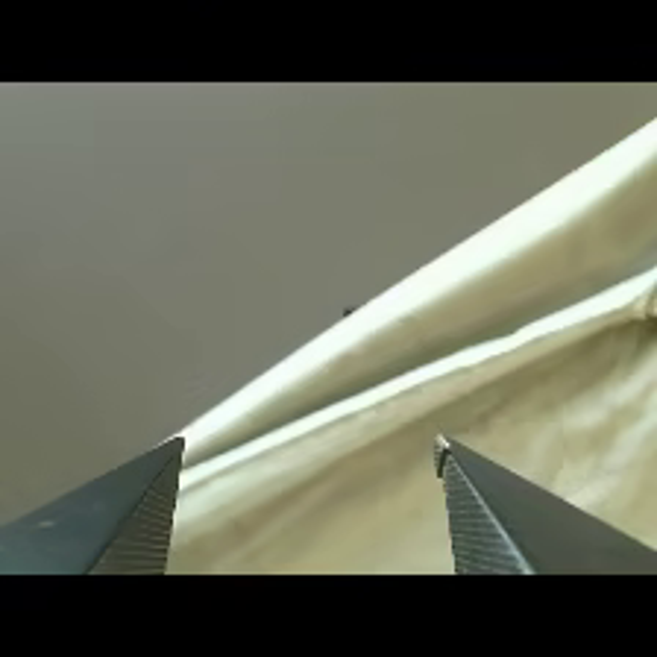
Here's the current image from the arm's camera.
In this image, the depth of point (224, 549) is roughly 35.1 cm.
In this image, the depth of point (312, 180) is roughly 35.2 cm.
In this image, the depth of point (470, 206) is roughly 34.3 cm.
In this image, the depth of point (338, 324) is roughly 34.4 cm.
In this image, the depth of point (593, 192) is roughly 31.9 cm.
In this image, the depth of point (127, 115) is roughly 36.3 cm.
